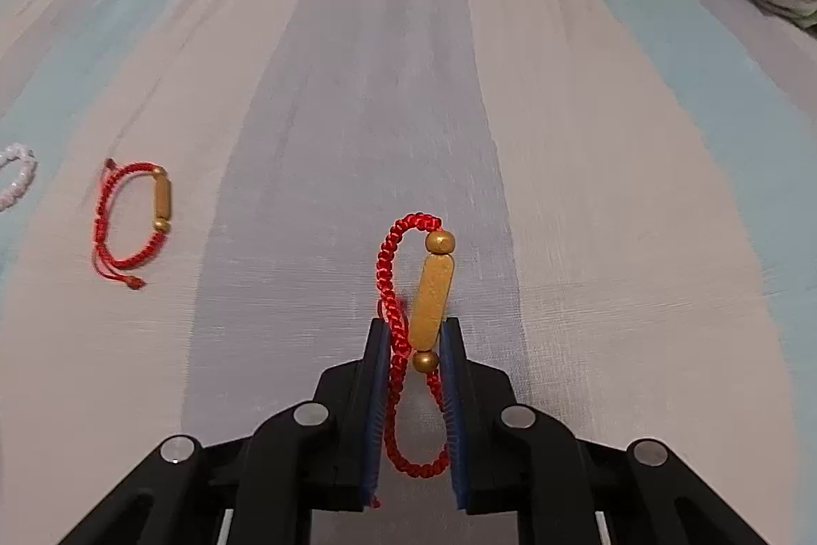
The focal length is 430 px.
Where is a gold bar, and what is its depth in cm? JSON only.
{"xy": [436, 274], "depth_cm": 12.1}
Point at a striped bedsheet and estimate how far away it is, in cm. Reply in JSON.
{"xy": [709, 227], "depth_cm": 21.1}
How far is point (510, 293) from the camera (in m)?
0.19
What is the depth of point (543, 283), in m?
0.19
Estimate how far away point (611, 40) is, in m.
0.31
